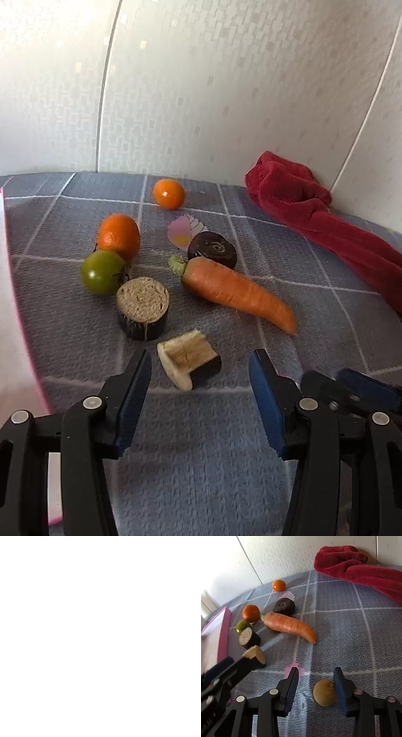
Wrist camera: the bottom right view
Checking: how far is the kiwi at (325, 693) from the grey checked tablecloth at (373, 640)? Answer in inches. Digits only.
3.7

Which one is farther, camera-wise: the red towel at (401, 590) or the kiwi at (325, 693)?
red towel

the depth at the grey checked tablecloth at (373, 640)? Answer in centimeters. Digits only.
13.0

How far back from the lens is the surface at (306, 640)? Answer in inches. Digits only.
6.6

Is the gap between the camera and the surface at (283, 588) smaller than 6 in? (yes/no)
no

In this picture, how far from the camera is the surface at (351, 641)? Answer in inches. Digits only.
5.6

